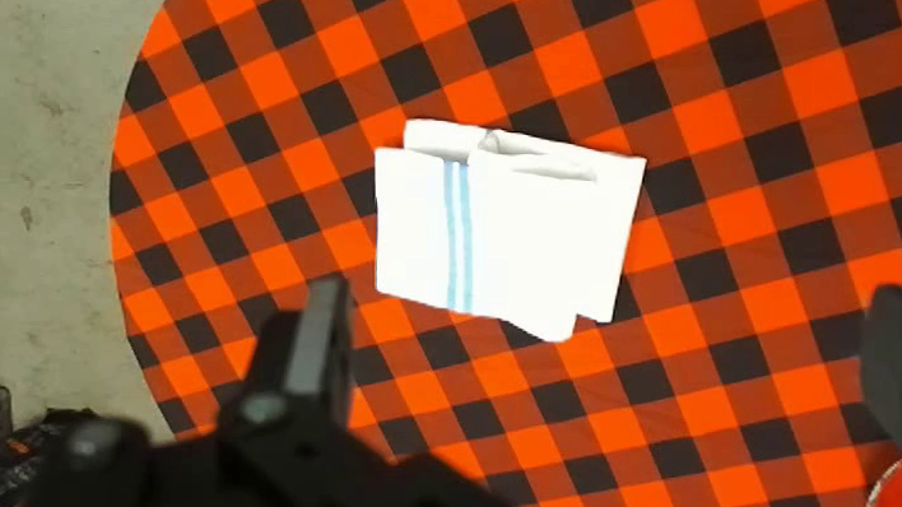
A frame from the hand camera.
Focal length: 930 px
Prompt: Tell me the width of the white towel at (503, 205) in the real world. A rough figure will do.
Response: About 21 cm.

